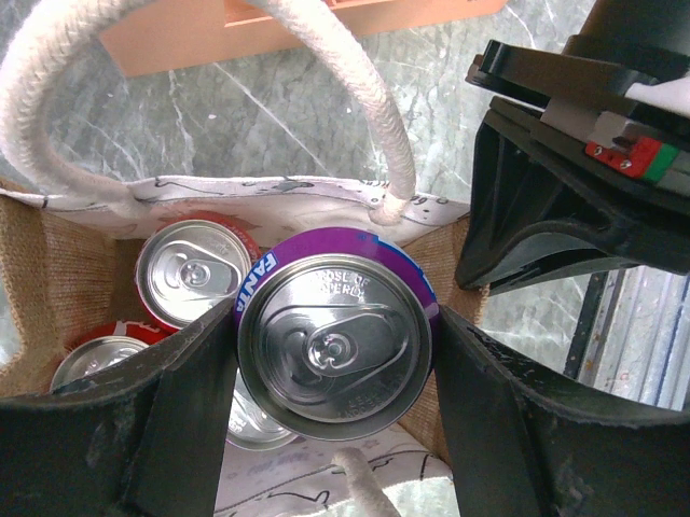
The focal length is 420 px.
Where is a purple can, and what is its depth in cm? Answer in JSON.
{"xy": [336, 307], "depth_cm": 11.6}
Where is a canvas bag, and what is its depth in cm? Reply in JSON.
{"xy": [70, 241], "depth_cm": 21.0}
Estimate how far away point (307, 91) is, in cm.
34.0
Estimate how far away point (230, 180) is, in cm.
17.9
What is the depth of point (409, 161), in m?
0.151
